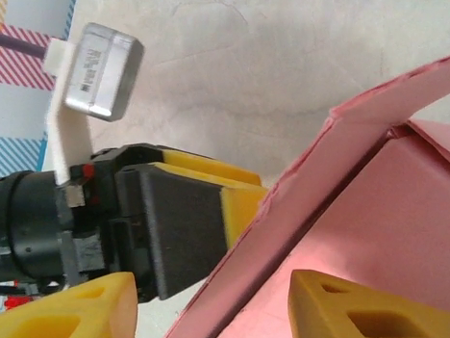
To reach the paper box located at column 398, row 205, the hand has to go right.
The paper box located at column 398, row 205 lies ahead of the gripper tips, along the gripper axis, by 0.9 cm.
